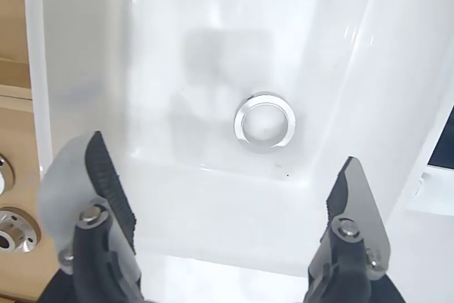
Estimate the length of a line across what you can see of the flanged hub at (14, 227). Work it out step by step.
Actual size ≈ 4.6 cm
Edge pixels: (14, 208), (14, 252)
Size in the image = 252 - 208 = 44 px
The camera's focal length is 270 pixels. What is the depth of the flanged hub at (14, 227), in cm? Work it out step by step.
Depth = focal length · actual size / size in the image = 270 · 4.6 / 44 = 28.2 cm
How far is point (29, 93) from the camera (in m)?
0.16
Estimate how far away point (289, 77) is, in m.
0.21
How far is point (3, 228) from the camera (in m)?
0.27
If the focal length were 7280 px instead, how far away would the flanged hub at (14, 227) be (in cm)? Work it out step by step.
Depth = focal length · actual size / size in the image = 7280 · 4.6 / 44 = 761.1 cm
